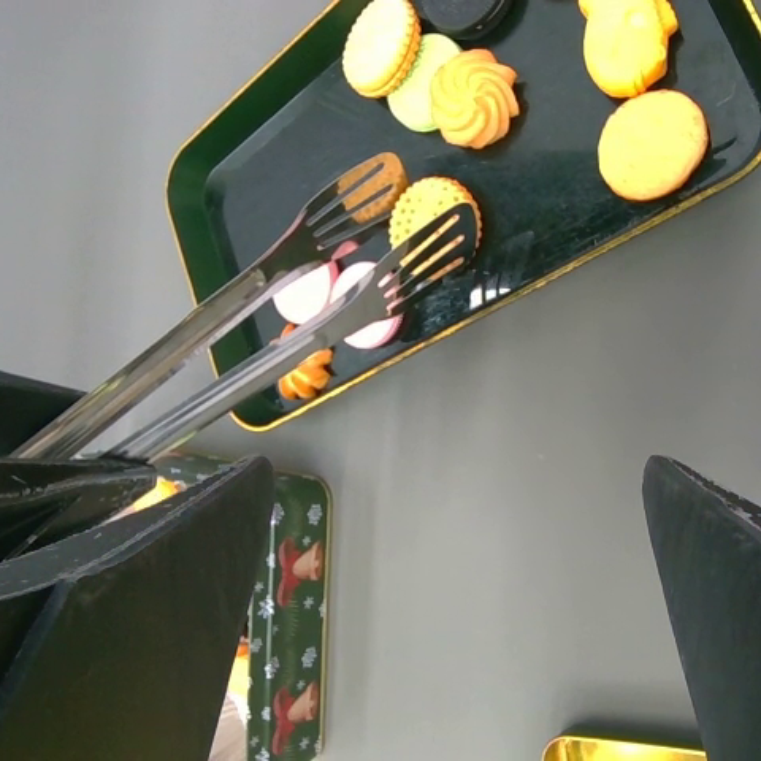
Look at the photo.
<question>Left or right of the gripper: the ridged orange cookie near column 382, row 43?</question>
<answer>left</answer>
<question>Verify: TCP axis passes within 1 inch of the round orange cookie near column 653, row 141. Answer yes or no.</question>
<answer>no</answer>
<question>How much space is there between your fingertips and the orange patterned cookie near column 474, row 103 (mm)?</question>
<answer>193 millimetres</answer>
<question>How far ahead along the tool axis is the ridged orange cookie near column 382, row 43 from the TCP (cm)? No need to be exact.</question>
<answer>24 centimetres</answer>
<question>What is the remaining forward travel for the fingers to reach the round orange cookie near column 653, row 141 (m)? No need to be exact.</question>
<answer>0.15 metres</answer>
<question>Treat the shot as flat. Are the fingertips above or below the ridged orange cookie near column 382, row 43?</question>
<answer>below</answer>
